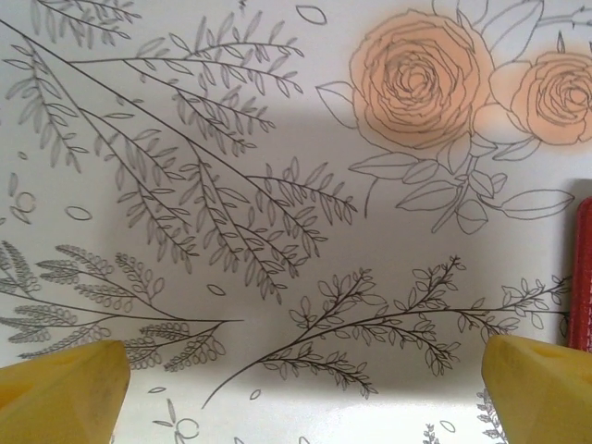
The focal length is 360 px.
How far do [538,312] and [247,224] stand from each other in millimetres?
89

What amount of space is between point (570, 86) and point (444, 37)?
3.8 cm

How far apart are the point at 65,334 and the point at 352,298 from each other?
8.9 centimetres

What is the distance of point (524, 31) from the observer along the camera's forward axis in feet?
0.330

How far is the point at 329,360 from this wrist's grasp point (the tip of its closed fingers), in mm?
17

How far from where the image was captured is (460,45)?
101mm

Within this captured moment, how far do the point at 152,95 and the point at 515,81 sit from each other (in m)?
0.105

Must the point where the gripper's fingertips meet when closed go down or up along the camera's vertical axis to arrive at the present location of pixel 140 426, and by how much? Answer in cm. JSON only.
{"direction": "down", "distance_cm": 2.9}

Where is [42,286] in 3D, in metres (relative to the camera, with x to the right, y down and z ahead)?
(-0.079, 0.019, 0.109)

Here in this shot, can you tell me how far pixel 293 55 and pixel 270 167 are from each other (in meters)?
0.033

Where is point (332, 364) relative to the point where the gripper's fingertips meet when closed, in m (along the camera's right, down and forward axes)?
(0.008, 0.008, 0.013)

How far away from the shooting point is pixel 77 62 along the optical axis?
0.105 metres

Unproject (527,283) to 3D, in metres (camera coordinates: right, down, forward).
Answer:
(0.066, 0.018, 0.104)

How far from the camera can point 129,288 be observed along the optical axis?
0.108m

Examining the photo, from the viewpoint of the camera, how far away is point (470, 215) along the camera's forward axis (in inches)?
4.08

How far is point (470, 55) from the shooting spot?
3.99 inches

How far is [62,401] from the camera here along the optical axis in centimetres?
7.0

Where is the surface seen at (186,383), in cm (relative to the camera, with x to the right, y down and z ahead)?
(-3.4, 4.9, 10.9)

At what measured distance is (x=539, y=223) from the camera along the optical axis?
103mm

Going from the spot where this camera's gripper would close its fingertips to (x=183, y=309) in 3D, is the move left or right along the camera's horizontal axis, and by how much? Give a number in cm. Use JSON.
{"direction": "left", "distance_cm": 3.6}

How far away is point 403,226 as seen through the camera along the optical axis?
10.4 cm

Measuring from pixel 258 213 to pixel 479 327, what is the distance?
0.073m
